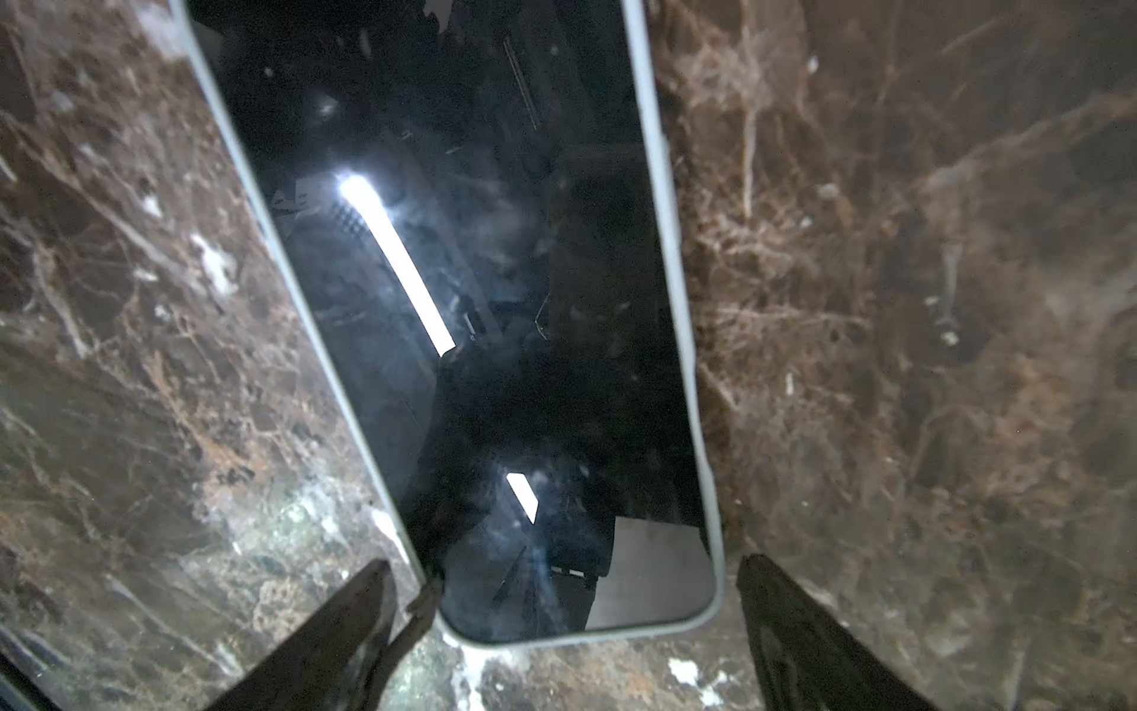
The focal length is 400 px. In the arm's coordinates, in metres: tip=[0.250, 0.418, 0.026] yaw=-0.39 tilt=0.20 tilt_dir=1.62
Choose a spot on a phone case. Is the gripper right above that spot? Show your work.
Phone case: pixel (670, 246)
Going straight down, the gripper lands at: (565, 572)
Error right in the image ≈ 0.019 m
Error up in the image ≈ 0.073 m
Image right, in the arm's axes = (cos(yaw), sin(yaw)) = (cos(-0.39), sin(-0.39)) = (0.925, -0.380)
Image up, in the arm's axes = (-sin(yaw), cos(yaw)) = (0.380, 0.925)
Move = error right × image right + error up × image up = 0.019 × (0.925, -0.380) + 0.073 × (0.380, 0.925) = (0.045, 0.060) m
Target = tip + move = (0.250, 0.418) + (0.045, 0.060) = (0.295, 0.478) m
Distance to move = √(0.045² + 0.060²) = 0.075 m
Lined up (within 0.02 m)? 0.075 ≥ 0.02, so no
